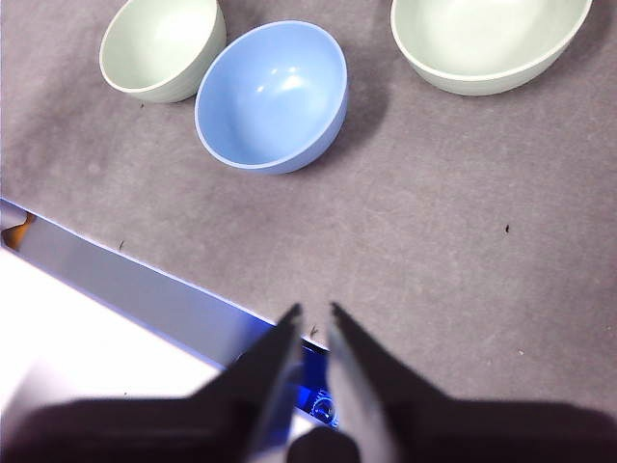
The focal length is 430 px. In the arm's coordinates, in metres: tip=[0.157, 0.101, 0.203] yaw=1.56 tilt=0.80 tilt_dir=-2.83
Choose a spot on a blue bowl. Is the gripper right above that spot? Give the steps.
Blue bowl: at (272, 96)
Where the gripper would land: (399, 365)
Error right in the image ≈ -0.104 m
Error up in the image ≈ 0.244 m
Image right, in the arm's axes = (cos(yaw), sin(yaw)) = (cos(1.56), sin(1.56)) = (0.011, 1.000)
Image up, in the arm's axes = (-sin(yaw), cos(yaw)) = (-1.000, 0.011)
Move = error right * image right + error up * image up = -0.104 * (0.011, 1.000) + 0.244 * (-1.000, 0.011) = (-0.245, -0.101) m
Target = tip + move = (0.157, 0.101) + (-0.245, -0.101) = (-0.088, 0.000) m
Distance to move = sqrt((-0.245)^2 + (-0.101)^2) = 0.265 m
Lined up (within 0.02 m)? 0.265 >= 0.02, so no
